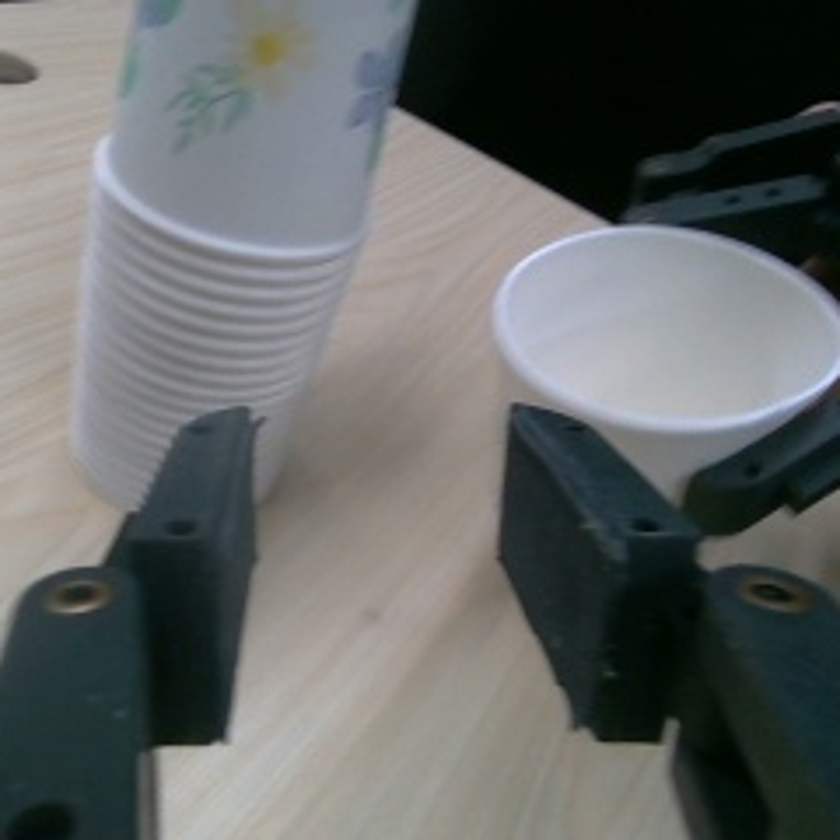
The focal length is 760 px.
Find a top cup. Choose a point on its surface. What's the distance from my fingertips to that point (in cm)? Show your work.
Where the fingertips would meet: at (373, 470), depth ≈ 11.4 cm
Top cup: at (260, 78), depth ≈ 15.5 cm
Forward = object depth − fingertip depth = 15.5 − 11.4 = 4.1 cm
Right of the fingertips ≈ -1.9 cm
Down from the fingertips ≈ -7.8 cm
Distance = √(forward² + right² + down²) = √(4.1² + (-1.9)² + (-7.8)²) = 9.0 cm
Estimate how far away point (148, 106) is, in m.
0.167
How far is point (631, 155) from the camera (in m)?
0.637
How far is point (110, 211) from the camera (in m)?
0.185
